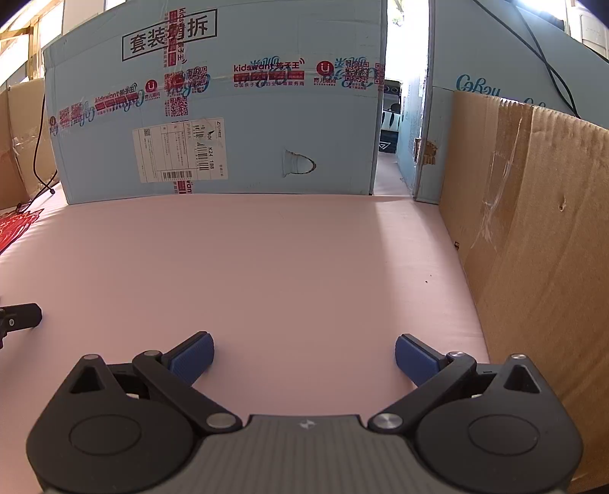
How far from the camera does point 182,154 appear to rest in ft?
0.986

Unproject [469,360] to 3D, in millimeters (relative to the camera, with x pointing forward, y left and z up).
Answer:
(81, -54, -30)

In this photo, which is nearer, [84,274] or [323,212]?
[84,274]

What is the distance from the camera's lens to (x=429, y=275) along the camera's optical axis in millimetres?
207

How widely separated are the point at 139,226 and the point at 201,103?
153 millimetres

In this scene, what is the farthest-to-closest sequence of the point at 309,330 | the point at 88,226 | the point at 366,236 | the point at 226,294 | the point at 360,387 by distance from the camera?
the point at 88,226, the point at 366,236, the point at 226,294, the point at 309,330, the point at 360,387

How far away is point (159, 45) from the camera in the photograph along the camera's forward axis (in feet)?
0.710

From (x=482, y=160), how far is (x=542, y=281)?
118mm

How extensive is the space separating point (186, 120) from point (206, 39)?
0.330 ft

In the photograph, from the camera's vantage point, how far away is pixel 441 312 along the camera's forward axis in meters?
0.175

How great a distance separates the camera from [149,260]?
0.220 meters

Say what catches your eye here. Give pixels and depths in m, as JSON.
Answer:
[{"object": "brown cardboard wall", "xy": [533, 247], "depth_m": 0.106}]

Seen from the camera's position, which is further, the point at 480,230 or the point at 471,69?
the point at 471,69

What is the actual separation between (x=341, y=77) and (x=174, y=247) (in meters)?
0.233

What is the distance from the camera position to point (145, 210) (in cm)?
29.8

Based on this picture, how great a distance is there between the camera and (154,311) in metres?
0.173

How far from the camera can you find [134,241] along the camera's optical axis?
24.5 centimetres

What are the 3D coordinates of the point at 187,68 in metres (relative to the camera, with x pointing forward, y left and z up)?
(0.238, 0.132, 0.224)
